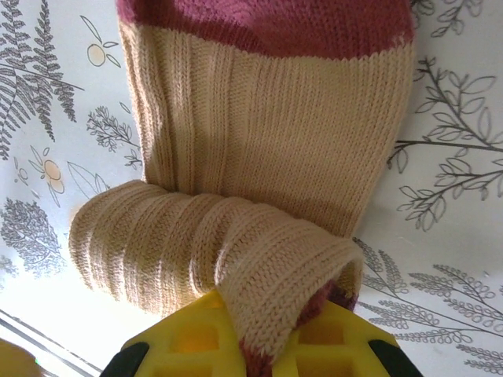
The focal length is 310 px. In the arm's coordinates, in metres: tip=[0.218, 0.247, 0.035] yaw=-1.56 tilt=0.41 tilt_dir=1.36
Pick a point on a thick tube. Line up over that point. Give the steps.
Thick tube: at (157, 243)
Going straight down, the gripper lands at: (283, 260)
Offset right in the picture ~ -0.026 m
Offset up in the picture ~ 0.022 m
Picture right, in the arm's axes = (cos(yaw), sin(yaw)) = (cos(-1.56), sin(-1.56)) = (0.011, -1.000)
Picture up, in the arm's axes = (-sin(yaw), cos(yaw)) = (1.000, 0.011)
Move = offset right * picture right + offset up * picture up = -0.026 * (0.011, -1.000) + 0.022 * (1.000, 0.011) = (0.022, 0.026) m
Target = tip + move = (0.218, 0.247) + (0.022, 0.026) = (0.240, 0.273) m
Distance to move = sqrt(0.022**2 + 0.026**2) = 0.034 m
Lined up already (within 0.02 m)? 0.034 >= 0.02, so no
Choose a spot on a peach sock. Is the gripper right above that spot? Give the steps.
Peach sock: at (267, 133)
Going straight down, the gripper lands at: (283, 260)
Offset right in the picture ~ -0.002 m
Offset up in the picture ~ 0.049 m
Picture right, in the arm's axes = (cos(yaw), sin(yaw)) = (cos(-1.56), sin(-1.56)) = (0.011, -1.000)
Picture up, in the arm's axes = (-sin(yaw), cos(yaw)) = (1.000, 0.011)
Move = offset right * picture right + offset up * picture up = -0.002 * (0.011, -1.000) + 0.049 * (1.000, 0.011) = (0.049, 0.003) m
Target = tip + move = (0.218, 0.247) + (0.049, 0.003) = (0.267, 0.250) m
Distance to move = sqrt(0.049**2 + 0.003**2) = 0.049 m
Lined up (within 0.02 m)? 0.049 >= 0.02, so no
